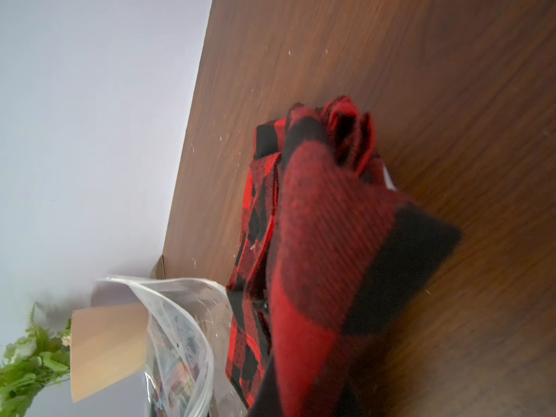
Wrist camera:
[request] How much more depth does the surface at (86, 26) have than the surface at (436, 123)? In inches, please. Return JSON.
[reply] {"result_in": 7.2}
[request] how far away is the surface at (27, 156) from the camera in this shot
In inches, please. Return JSON.
[reply] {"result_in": 15.2}
[request] Need depth of the surface at (32, 333) from the camera. In inches, please. Return JSON.
[reply] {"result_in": 23.8}
[request] What's the distance to the surface at (529, 340) from the camera position? In inches, please. Return JSON.
[reply] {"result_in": 4.1}
[request] Say how far the surface at (86, 26) is from the surface at (535, 98). In inches, please. Return JSON.
[reply] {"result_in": 18.6}
[request] Checking: how far is the surface at (535, 98) from my camera right now? In inches, please. Return JSON.
[reply] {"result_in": 4.2}
[request] Give the depth of the surface at (396, 67) relative to the camera. In inches, please. Return JSON.
[reply] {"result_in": 6.3}
